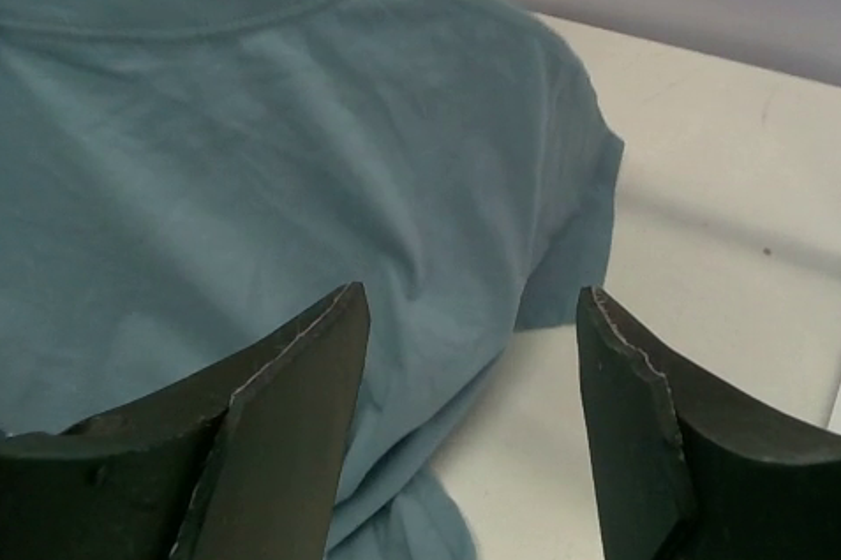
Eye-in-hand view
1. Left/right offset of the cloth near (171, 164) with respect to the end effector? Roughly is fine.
Left by 0.16 metres.
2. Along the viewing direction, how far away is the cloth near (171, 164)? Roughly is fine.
0.34 metres.
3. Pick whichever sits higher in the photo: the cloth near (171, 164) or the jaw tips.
The cloth near (171, 164).
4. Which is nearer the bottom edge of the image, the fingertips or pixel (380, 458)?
Pixel (380, 458).
